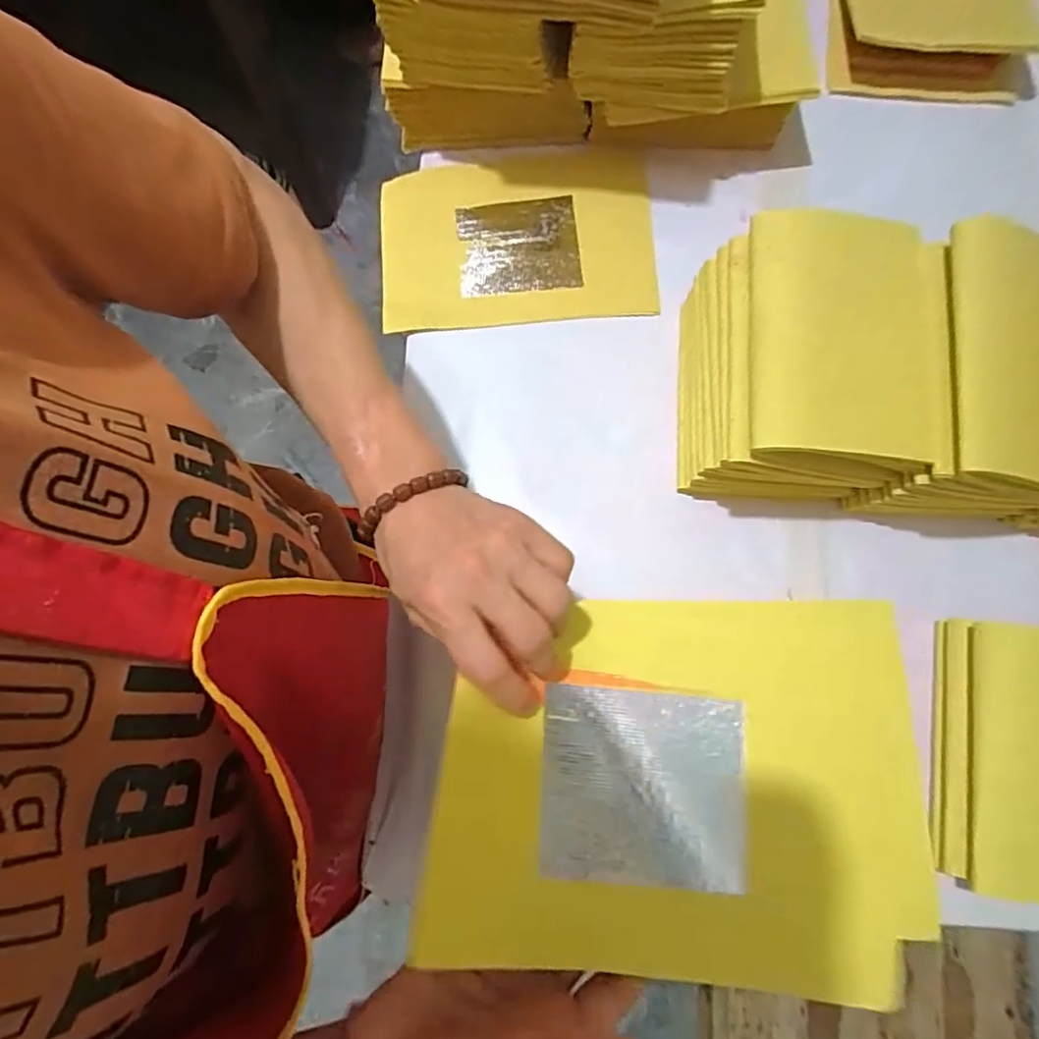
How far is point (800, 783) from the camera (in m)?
0.28
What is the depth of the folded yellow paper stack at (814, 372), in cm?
40.7
